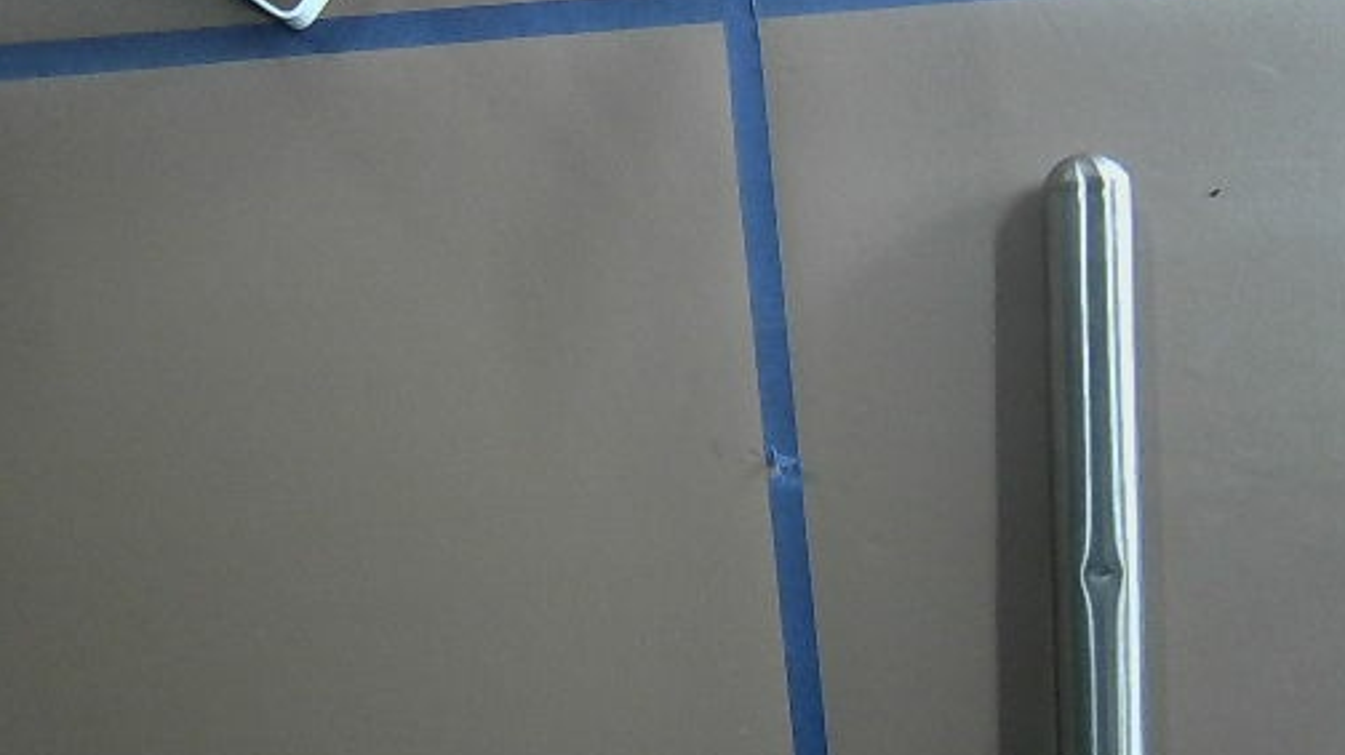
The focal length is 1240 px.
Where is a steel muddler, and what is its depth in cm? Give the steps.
Location: (1100, 558)
Edges: (1056, 527), (1144, 526)
Span in pixels = sqrt((1144 - 1056)**2 + (527 - 526)**2) = 88 px
Real span ~ 2.4 cm
Distance = focal length * real span / span in pixels = 1240 * 2.4 / 88 = 33.8 cm
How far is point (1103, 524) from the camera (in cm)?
34.8
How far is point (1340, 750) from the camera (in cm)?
37.5
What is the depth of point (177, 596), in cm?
34.4
